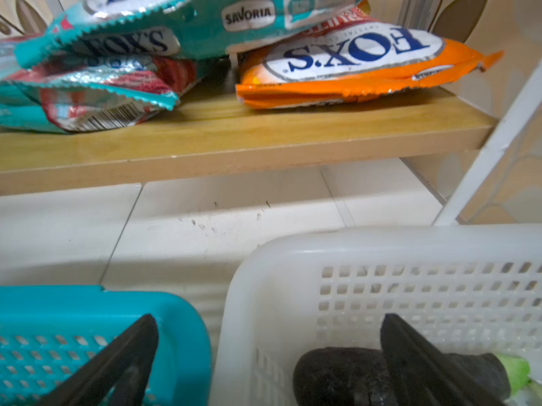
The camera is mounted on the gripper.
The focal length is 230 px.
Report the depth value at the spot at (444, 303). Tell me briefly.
Seen from the camera, the spot at (444, 303) lies at a depth of 14.5cm.

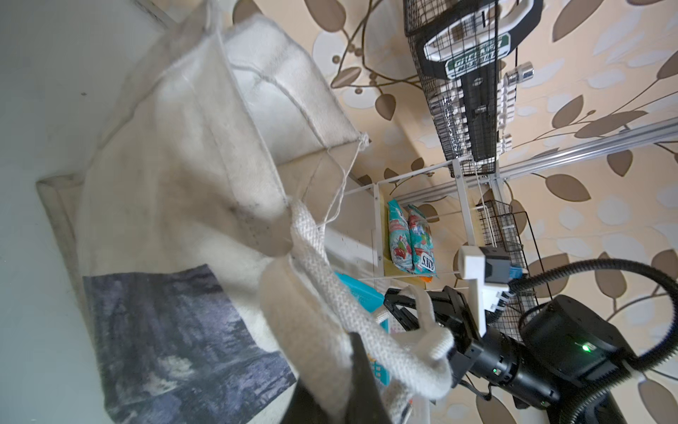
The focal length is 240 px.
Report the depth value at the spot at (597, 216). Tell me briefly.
Seen from the camera, the spot at (597, 216) lies at a depth of 67.2cm.

